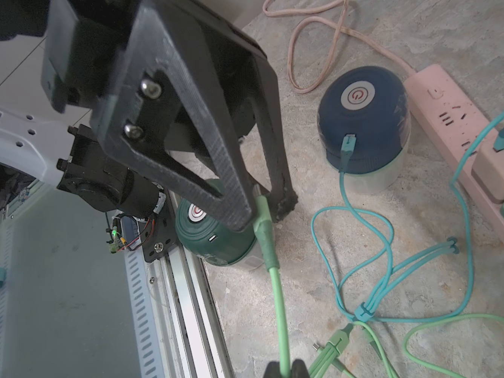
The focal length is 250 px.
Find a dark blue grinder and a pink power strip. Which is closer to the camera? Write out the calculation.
Dark blue grinder: pixel (362, 116), depth ≈ 22.3 cm
Pink power strip: pixel (443, 105), depth ≈ 28.8 cm
Depths: 22.3 < 28.8
Closer to the camera: dark blue grinder
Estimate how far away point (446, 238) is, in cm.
27.3
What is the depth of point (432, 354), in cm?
24.8
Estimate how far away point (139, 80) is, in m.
0.107
